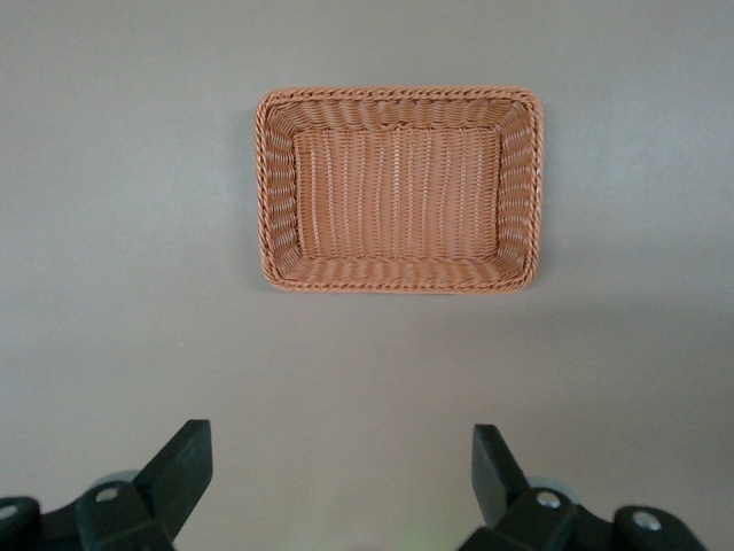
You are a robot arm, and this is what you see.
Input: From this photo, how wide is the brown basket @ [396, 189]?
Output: I'd put it at 24.6 cm.
